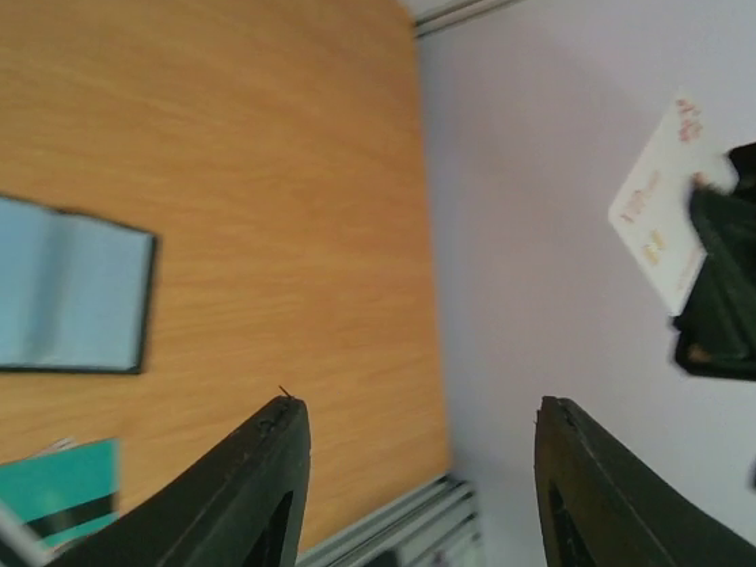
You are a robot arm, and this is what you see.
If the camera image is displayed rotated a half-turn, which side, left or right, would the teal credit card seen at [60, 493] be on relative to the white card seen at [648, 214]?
right

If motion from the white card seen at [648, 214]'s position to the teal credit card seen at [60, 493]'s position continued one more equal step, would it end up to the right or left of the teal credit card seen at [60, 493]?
left

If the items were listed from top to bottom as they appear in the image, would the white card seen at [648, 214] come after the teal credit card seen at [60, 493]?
no

